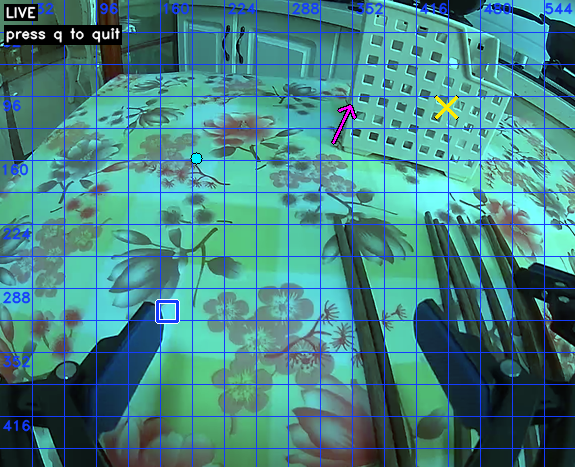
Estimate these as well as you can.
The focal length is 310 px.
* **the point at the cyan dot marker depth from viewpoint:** 26 cm
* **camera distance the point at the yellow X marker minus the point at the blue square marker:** 7 cm
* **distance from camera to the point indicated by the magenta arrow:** 25 cm
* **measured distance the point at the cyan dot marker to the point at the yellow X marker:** 23 cm
